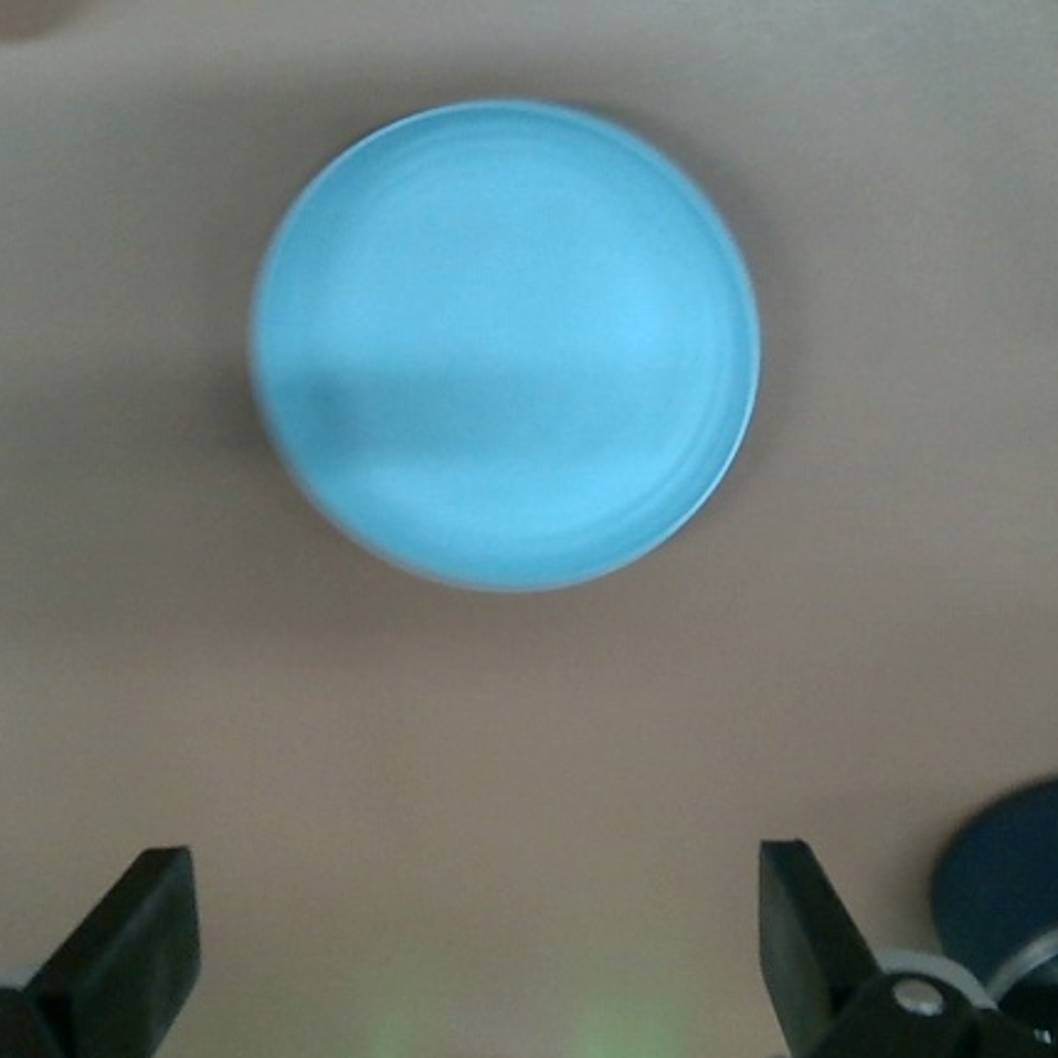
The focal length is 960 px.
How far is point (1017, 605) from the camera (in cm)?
43.3
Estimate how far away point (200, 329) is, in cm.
40.1
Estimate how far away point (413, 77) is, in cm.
35.2
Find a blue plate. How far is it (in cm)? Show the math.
Position in the image: (506, 316)
Opposite edges: (252, 345), (758, 345)
Size in pixels = 758 - 252 = 506 px
Real size: about 20.4 cm
Distance from the camera = focal length * real size / size in pixels = 960 * 20.4 / 506 = 38.7 cm
